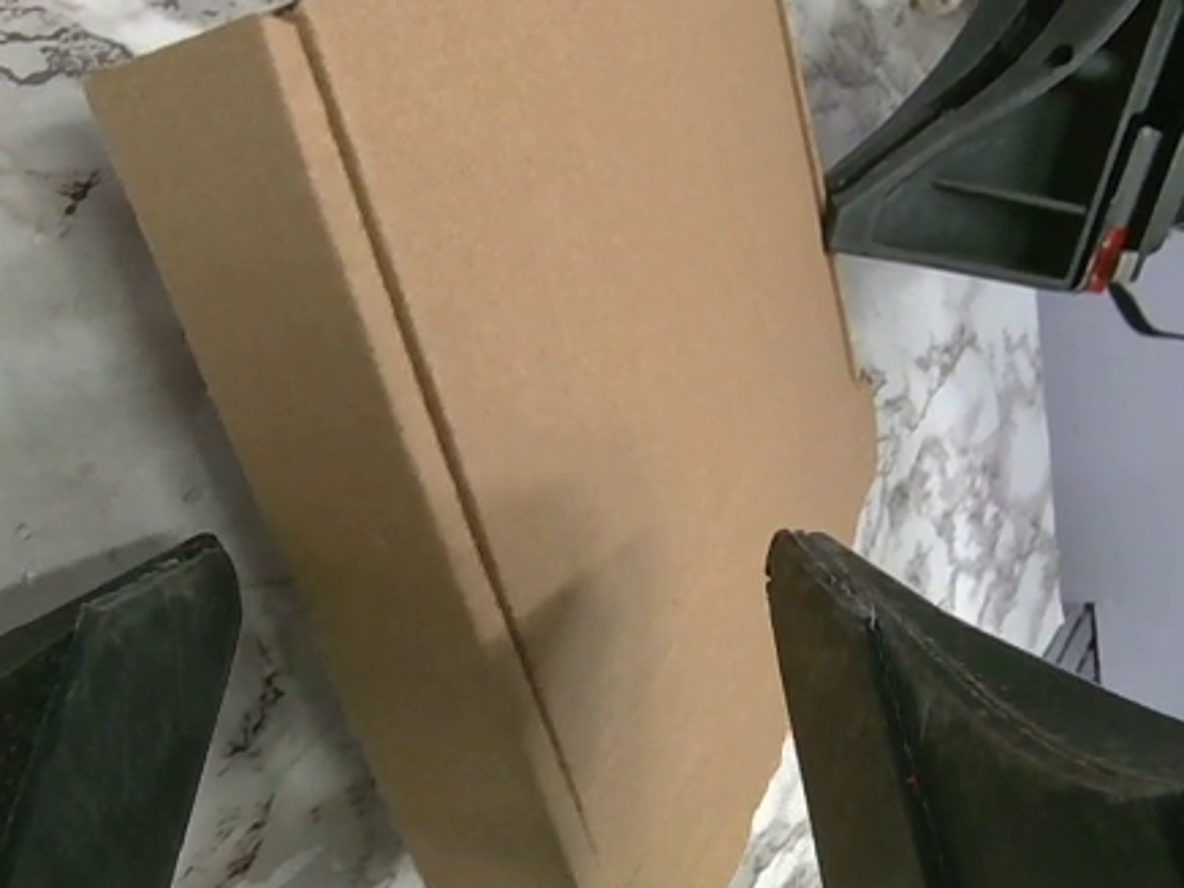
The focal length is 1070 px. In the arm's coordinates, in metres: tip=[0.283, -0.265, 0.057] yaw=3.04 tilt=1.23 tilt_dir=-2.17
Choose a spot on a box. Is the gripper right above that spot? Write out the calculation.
Box: at (479, 221)
Where the gripper would land: (501, 556)
Error right in the picture ≈ -0.013 m
Error up in the picture ≈ 0.043 m
Picture right, in the arm's axes = (cos(yaw), sin(yaw)) = (cos(3.04), sin(3.04)) = (-0.995, 0.101)
Picture up, in the arm's axes = (-sin(yaw), cos(yaw)) = (-0.101, -0.995)
Move = error right * picture right + error up * picture up = -0.013 * (-0.995, 0.101) + 0.043 * (-0.101, -0.995) = (0.009, -0.044) m
New position = tip + move = (0.283, -0.265) + (0.009, -0.044) = (0.292, -0.309) m
Distance to move = sqrt(0.009^2 + (-0.044)^2) = 0.045 m
Lined up (within 0.02 m)? 0.045 >= 0.02, so no
